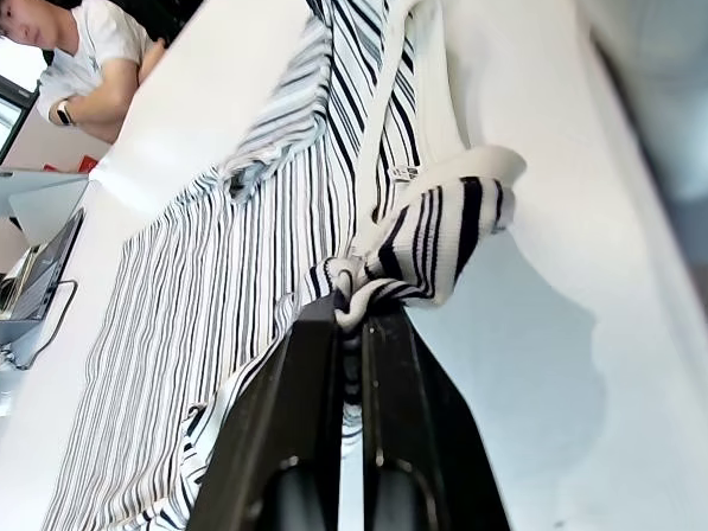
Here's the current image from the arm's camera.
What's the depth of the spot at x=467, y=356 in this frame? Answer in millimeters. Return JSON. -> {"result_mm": 144}
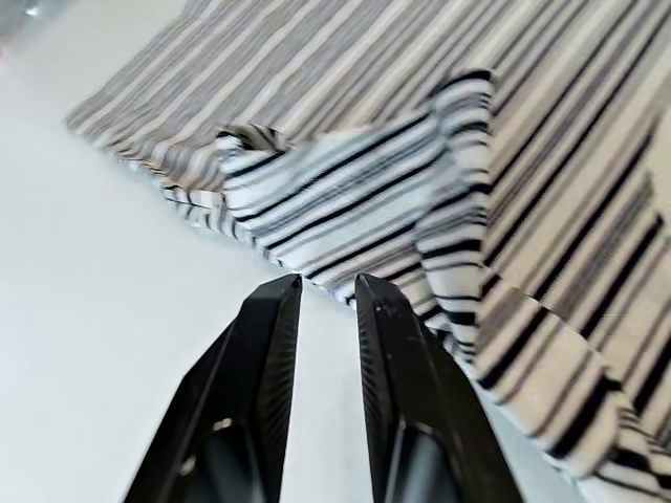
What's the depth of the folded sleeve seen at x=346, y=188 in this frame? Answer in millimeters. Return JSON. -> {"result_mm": 154}
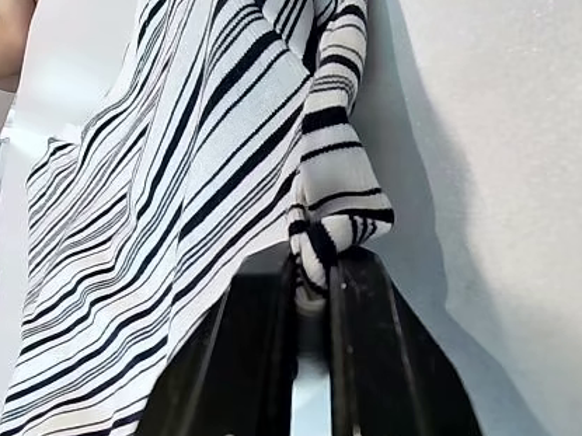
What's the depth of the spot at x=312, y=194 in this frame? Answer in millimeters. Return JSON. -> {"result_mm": 96}
